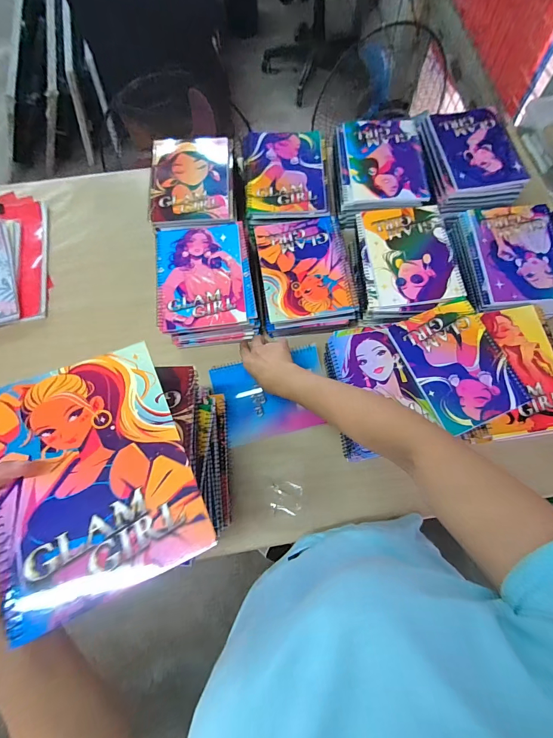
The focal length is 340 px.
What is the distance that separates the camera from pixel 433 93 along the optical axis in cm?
164.9

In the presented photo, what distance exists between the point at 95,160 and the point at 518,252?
2564 mm

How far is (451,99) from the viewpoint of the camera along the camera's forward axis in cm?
147.1

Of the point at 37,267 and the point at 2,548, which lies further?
the point at 37,267

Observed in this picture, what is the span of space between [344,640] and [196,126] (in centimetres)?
114.1

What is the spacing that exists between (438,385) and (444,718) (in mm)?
425

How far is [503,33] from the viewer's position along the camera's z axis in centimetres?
109.3

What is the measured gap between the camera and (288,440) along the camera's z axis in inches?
23.73

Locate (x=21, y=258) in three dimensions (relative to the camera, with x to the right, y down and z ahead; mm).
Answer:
(-529, -229, 751)

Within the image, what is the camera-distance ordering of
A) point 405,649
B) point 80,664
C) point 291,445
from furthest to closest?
1. point 291,445
2. point 80,664
3. point 405,649

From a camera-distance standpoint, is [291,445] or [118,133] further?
[118,133]

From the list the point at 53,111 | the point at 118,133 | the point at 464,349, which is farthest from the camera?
the point at 118,133

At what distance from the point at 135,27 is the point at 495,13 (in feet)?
5.38

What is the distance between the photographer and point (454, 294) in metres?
0.56

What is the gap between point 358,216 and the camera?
644 mm

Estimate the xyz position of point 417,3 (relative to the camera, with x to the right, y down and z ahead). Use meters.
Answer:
(0.651, -1.661, 1.554)

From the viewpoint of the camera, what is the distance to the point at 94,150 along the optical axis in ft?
7.27

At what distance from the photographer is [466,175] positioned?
66.4 centimetres

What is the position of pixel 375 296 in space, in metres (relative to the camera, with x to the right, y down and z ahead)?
(0.174, -0.124, 0.578)

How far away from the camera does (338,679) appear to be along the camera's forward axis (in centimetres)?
18.4

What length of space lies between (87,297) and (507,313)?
2.671ft

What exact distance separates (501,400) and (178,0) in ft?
7.44

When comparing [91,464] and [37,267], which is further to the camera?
[37,267]
